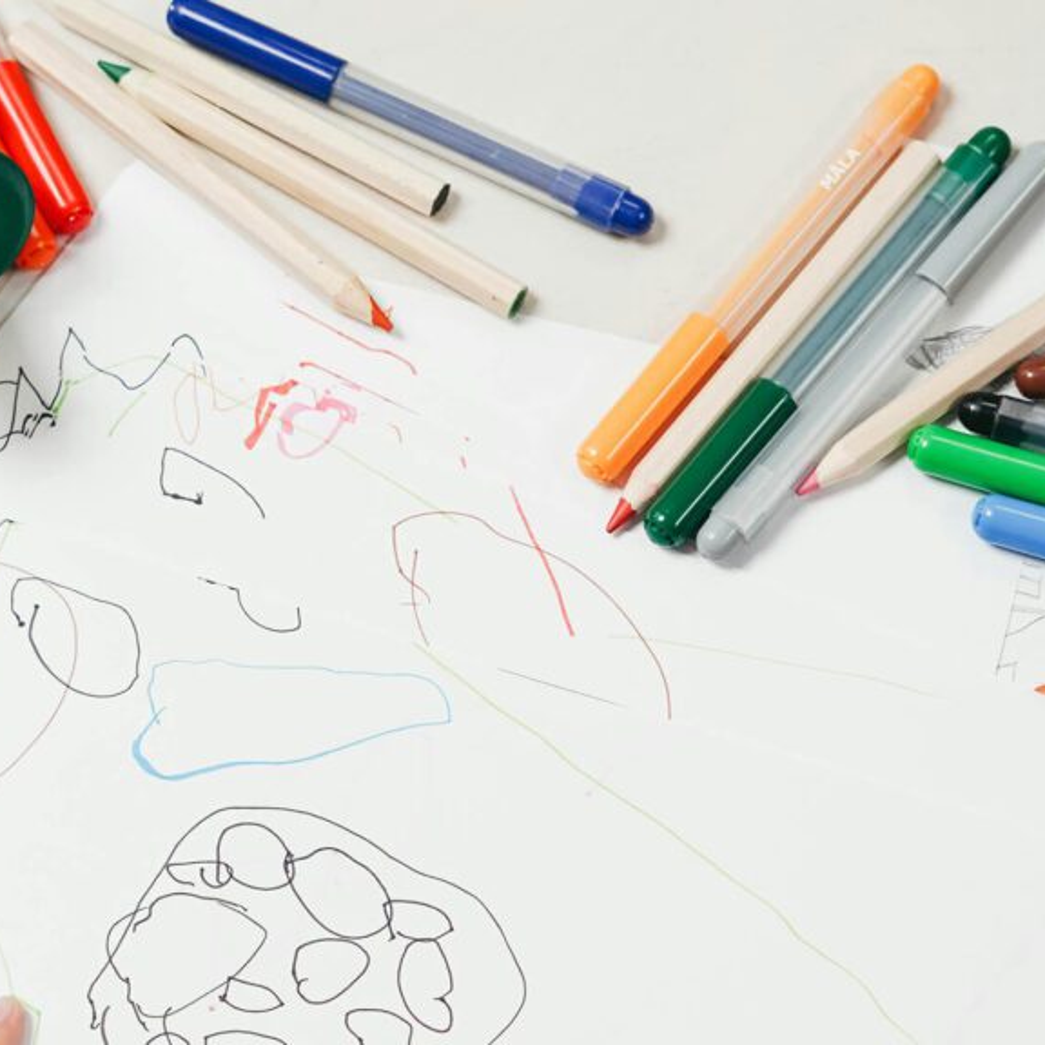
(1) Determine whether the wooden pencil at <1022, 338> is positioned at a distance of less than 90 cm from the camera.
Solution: yep
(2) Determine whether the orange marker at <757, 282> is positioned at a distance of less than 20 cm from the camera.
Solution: nope
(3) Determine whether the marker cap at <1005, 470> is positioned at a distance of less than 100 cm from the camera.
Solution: yep
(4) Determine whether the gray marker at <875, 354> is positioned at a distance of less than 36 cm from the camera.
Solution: nope
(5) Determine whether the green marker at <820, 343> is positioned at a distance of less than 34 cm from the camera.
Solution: nope
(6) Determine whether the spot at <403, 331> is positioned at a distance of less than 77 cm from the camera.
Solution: yep
